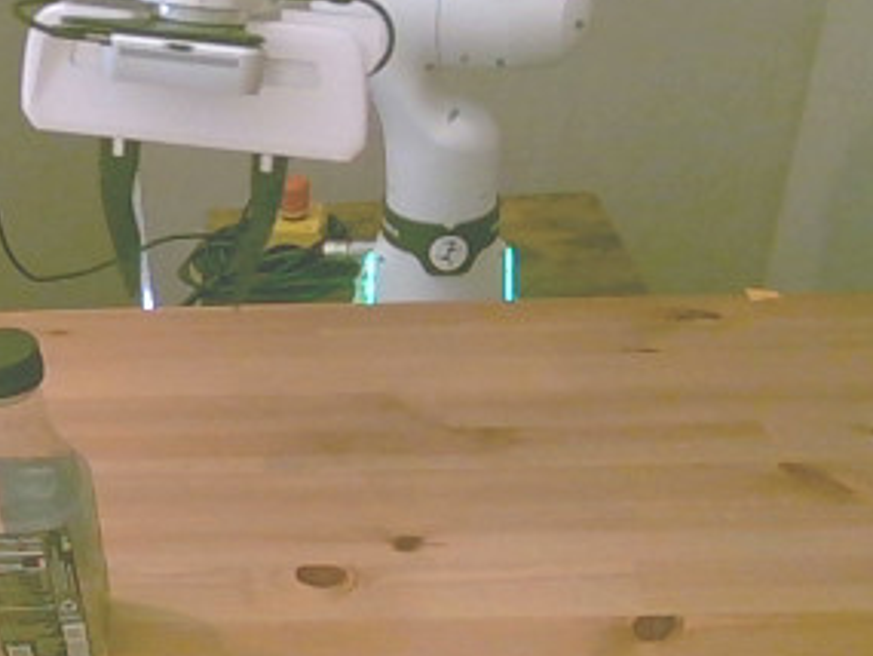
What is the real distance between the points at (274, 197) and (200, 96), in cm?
7.2
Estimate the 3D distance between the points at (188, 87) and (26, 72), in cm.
9.3
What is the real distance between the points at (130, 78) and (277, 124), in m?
0.087
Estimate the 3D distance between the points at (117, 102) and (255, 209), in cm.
10.0
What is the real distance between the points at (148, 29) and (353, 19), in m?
0.114
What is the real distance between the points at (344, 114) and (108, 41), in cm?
13.9
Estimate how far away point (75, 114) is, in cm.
68.8
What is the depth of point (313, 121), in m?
0.673
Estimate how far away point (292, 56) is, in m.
0.664
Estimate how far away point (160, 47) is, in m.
0.670
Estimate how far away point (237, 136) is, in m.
0.682
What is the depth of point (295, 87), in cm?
66.8
